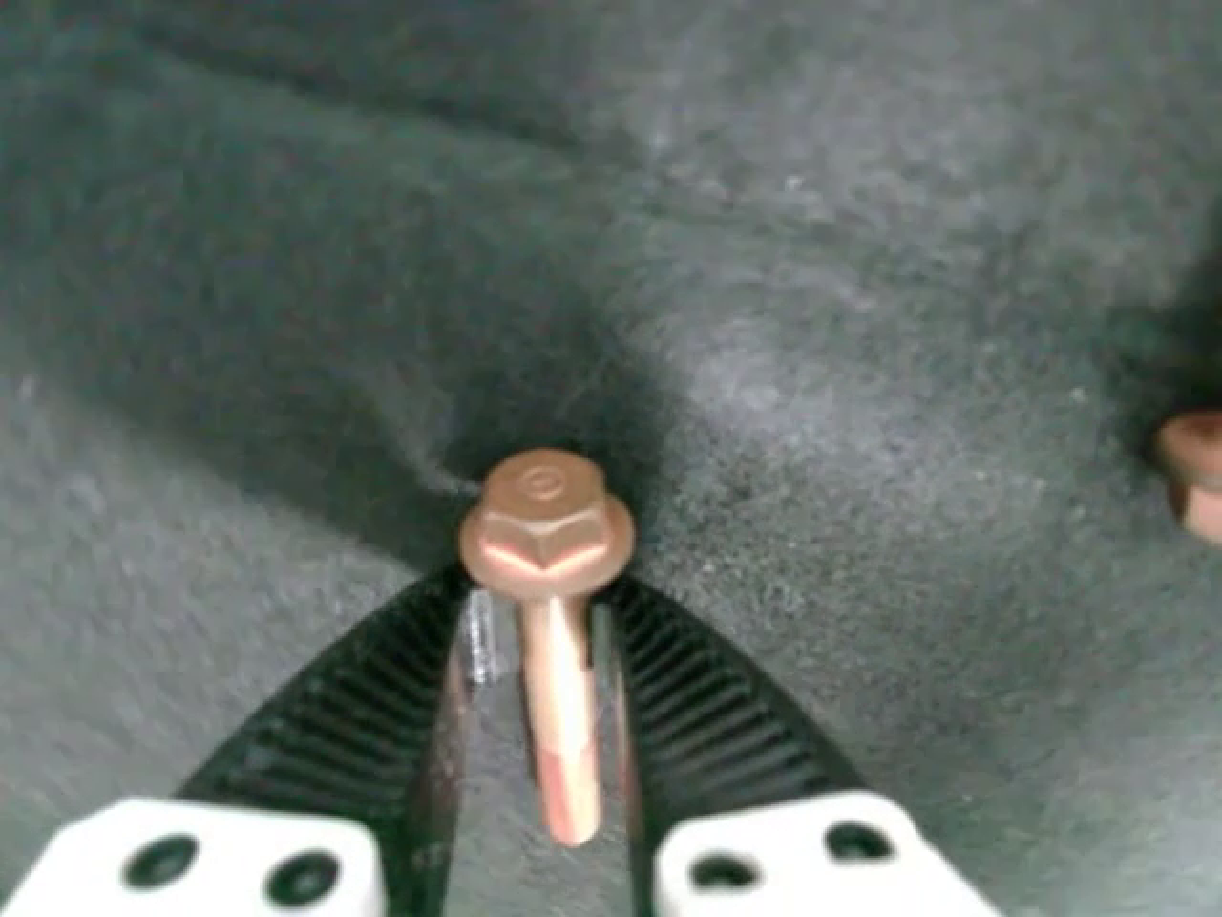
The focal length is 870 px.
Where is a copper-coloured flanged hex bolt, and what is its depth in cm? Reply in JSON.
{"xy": [1190, 438], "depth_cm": 10.0}
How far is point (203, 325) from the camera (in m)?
0.110
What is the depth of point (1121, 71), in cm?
8.5
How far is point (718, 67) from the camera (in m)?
0.088
